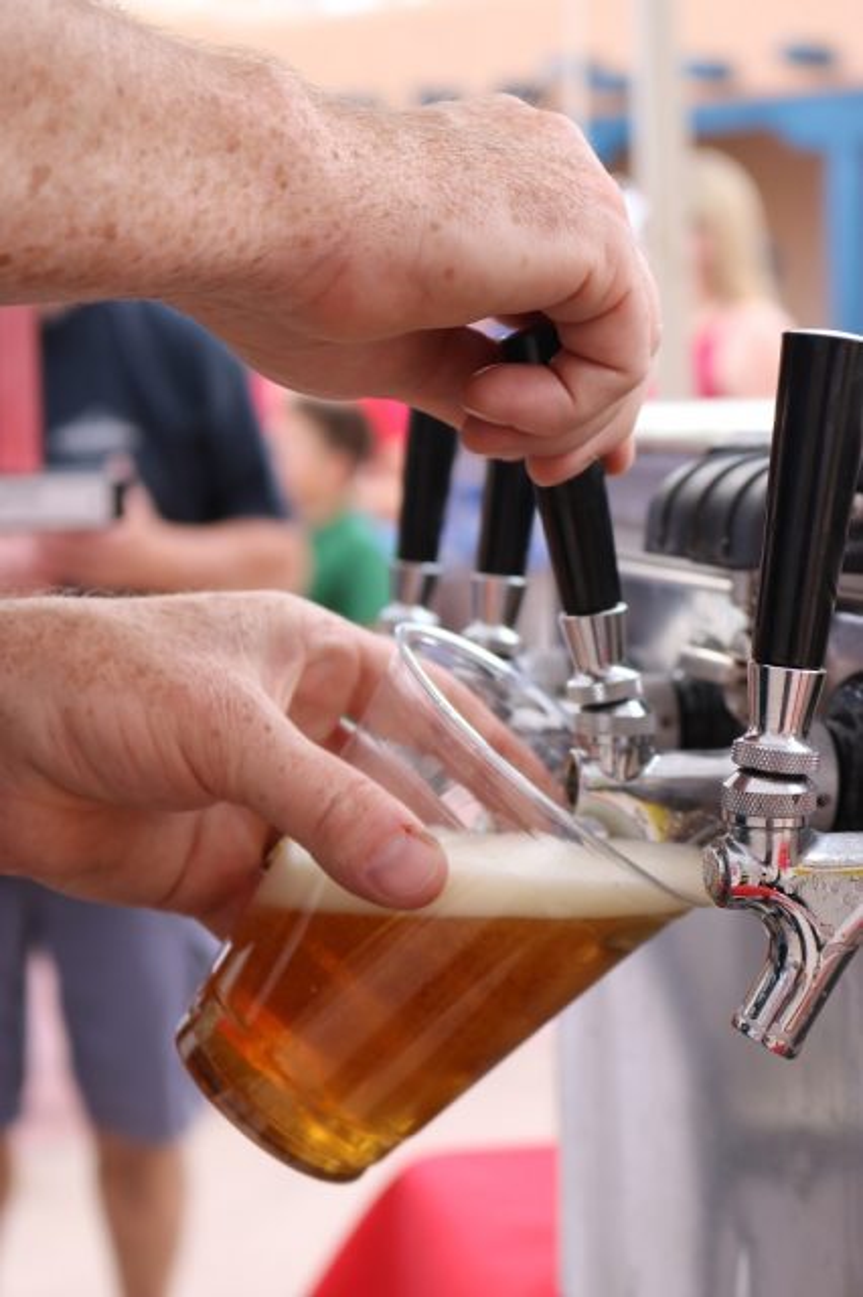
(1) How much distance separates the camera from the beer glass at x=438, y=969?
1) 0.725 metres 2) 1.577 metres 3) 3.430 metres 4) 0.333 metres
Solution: 1) 0.725 metres
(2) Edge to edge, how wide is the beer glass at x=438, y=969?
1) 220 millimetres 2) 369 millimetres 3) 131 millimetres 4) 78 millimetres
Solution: 4) 78 millimetres
